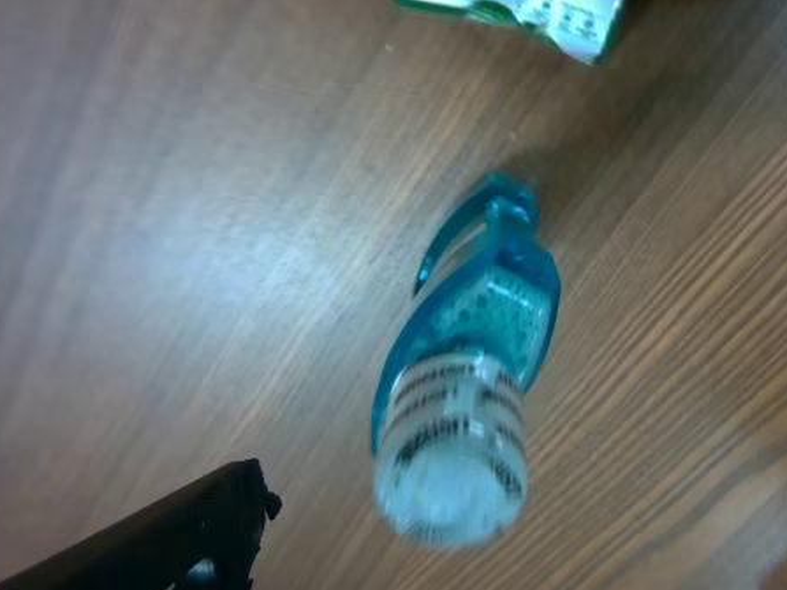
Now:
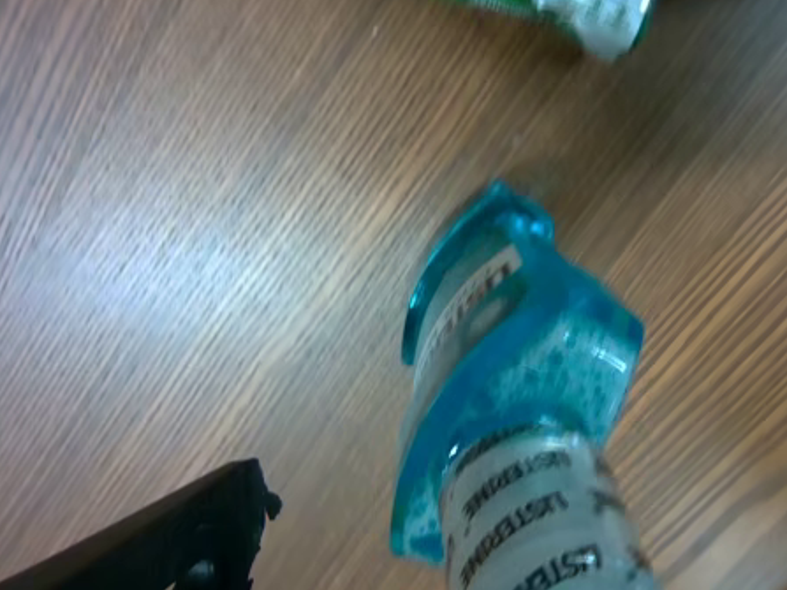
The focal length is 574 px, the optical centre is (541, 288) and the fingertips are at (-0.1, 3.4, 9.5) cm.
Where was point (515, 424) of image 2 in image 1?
[446, 347]
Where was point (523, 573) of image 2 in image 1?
[417, 429]
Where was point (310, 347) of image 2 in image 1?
[342, 315]
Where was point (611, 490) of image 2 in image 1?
[506, 390]
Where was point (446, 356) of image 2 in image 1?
[416, 306]
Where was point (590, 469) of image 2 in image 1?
[491, 377]
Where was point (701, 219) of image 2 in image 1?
[685, 203]
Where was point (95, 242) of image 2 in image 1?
[175, 224]
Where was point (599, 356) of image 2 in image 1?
[518, 301]
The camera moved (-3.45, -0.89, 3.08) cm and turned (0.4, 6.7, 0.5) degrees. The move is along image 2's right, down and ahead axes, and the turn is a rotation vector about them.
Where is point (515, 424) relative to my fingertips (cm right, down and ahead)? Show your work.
Match in image 1: (446, 347)
Lens distortion: small
Corrected for the turn = (446, 347) rotated by (-0.4, -6.7, -0.5) degrees = (376, 354)
Shift in x = 376 − 515 = -139 px
Pixels from centre = 376 − 541 = -165 px
Depth = (focal length × move right − pixels from centre × move ahead) / shift = (574 × (-3.45) − (-165) × 3.08) / (-139) = (-1980.3 − (-508.2)) / (-139) = -1472.1 / (-139) = 10.6 cm
Right of the camera = (x − centre x) × depth / focal length = (515 − 541) × 10.6 / 574 = -0.5 cm
Down from the camera = (y − centre y) × depth / focal length = (424 − 288) × 10.6 / 574 = 2.5 cm
From the fingertips = (right, down, depth) − fingertips = (-0.5, 2.5, 10.6) − (-0.1, 3.4, 9.5) = (-0.4, -0.9, 1.1) cm
If I closed now, would that point be between the fingertips? maybe
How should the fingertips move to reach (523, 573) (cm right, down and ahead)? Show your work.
Match in image 1: (417, 429)
Lens distortion: small
Corrected for the turn = (417, 429) rotated by (-0.4, -6.7, -0.5) degrees = (346, 439)
Shift in x = 346 − 523 = -177 px
Pixels from centre = 346 − 541 = -195 px
Depth = (focal length × move right − pixels from centre × move ahead) / shift = (574 × (-3.45) − (-195) × 3.08) / (-177) = (-1980.3 − (-600.6)) / (-177) = -1379.7 / (-177) = 7.8 cm
Right of the camera = (x − centre x) × depth / focal length = (523 − 541) × 7.8 / 574 = -0.2 cm
Down from the camera = (y − centre y) × depth / focal length = (573 − 288) × 7.8 / 574 = 3.9 cm
From the fingertips = (right, down, depth) − fingertips = (-0.2, 3.9, 7.8) − (-0.1, 3.4, 9.5) = (-0.1, 0.5, -1.7) cm
If I closed now, would that point be between the fingertips? yes
